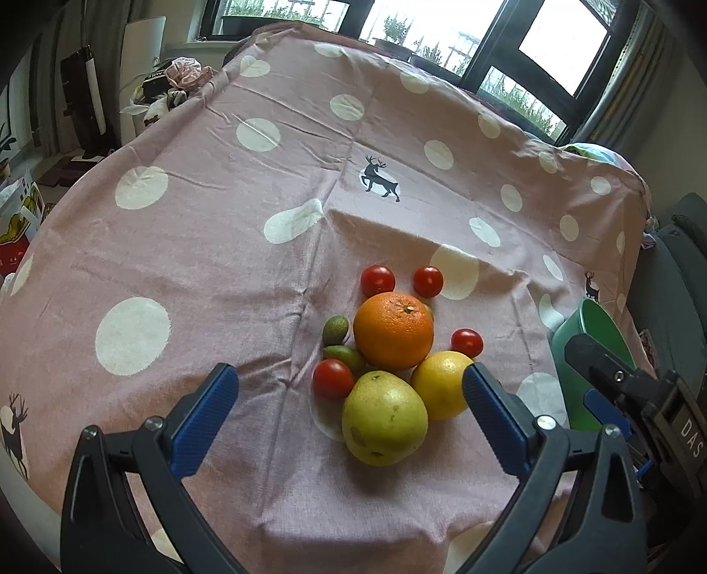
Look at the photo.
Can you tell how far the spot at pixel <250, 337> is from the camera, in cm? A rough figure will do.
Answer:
16 centimetres.
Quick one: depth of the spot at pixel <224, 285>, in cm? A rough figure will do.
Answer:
20 centimetres.
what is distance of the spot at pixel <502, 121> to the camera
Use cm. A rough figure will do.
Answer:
50 centimetres.
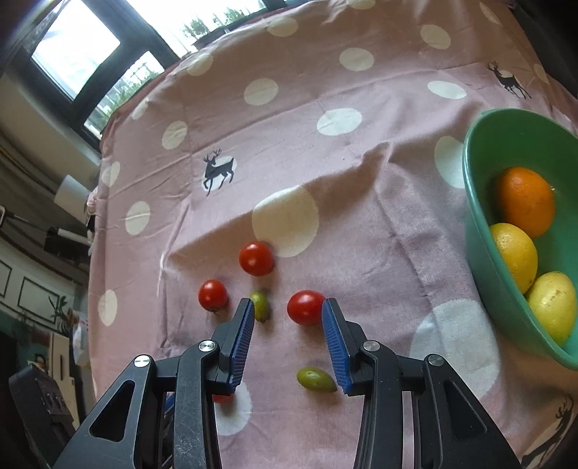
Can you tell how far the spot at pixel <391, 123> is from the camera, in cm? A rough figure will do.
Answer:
22 centimetres.
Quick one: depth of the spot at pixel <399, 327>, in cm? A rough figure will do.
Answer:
13 centimetres.
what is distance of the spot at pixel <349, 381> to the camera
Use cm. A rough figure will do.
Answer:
7 centimetres.
